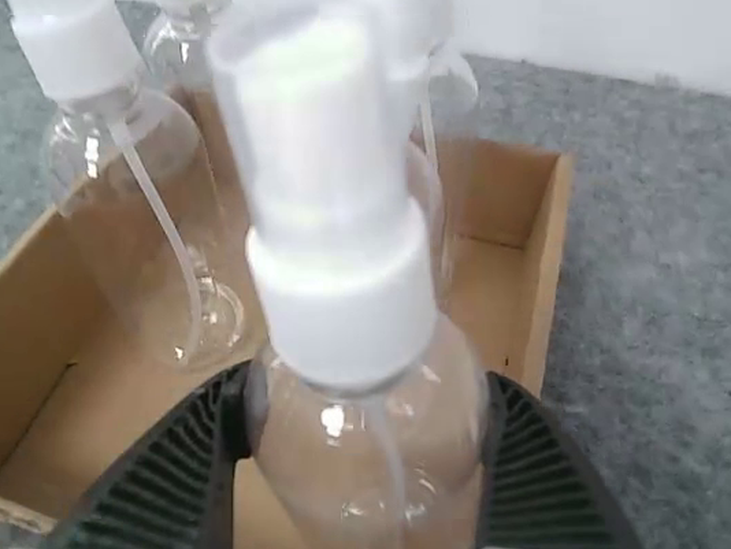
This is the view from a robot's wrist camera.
> How far is the point at <99, 377> from me, looking through this camera in mm?
253 mm.
> Please report the distance between the lens and the point at <144, 509>. (in mm)
87 mm.
> The point at <730, 358> — depth in mm?
257 mm.
> The point at <51, 262> and the point at <702, 80>: how much farther off is the second one in mm?
153 mm.
> What's the depth to the point at <189, 36> in mm?
210 mm.
> The point at <604, 48> is how far from the camera in mm?
388 mm.
> Please compute the straight-line distance between the point at <99, 377> and the point at <51, 262>. (in mm)
53 mm.
